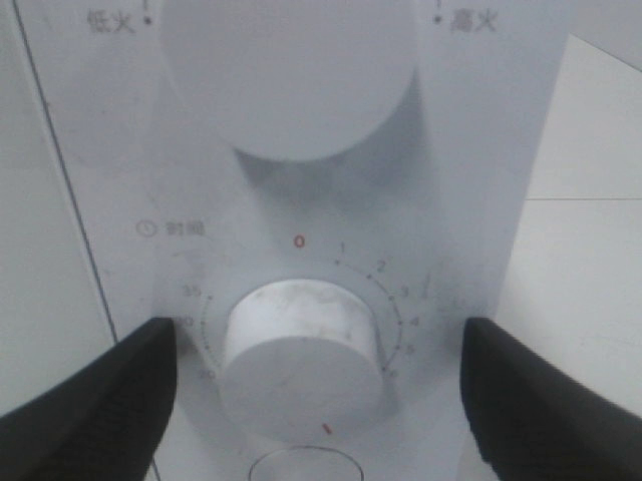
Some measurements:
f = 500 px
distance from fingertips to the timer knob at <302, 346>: 1.9 cm
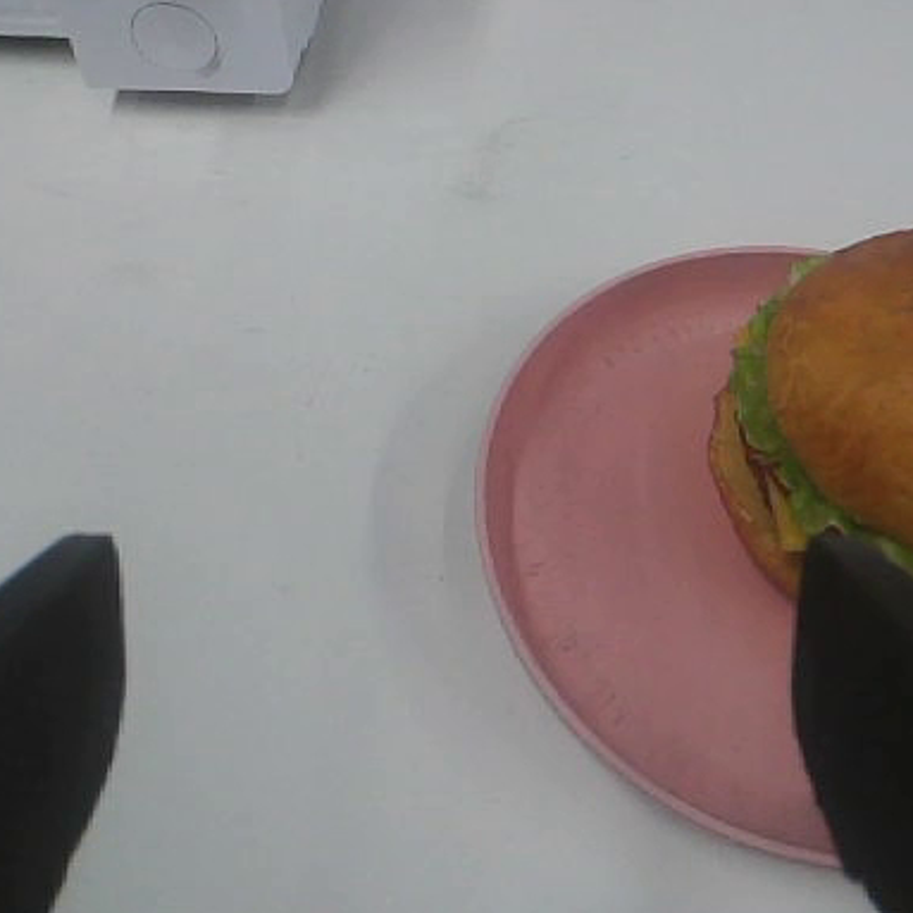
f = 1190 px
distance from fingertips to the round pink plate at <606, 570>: 27.3 cm
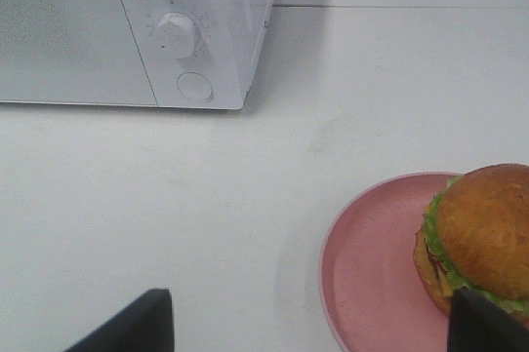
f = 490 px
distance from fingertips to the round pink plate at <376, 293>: 27.8 cm
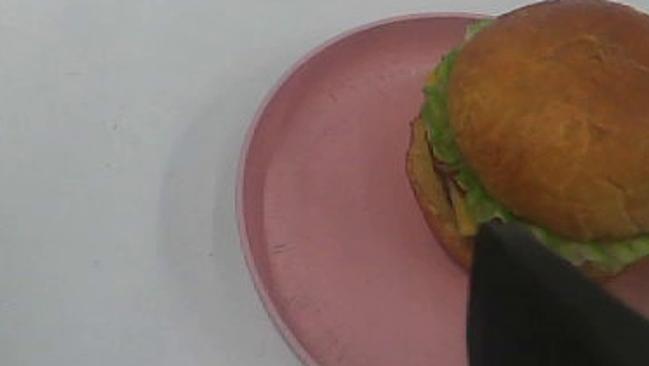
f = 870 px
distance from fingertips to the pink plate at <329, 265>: 26.9 cm
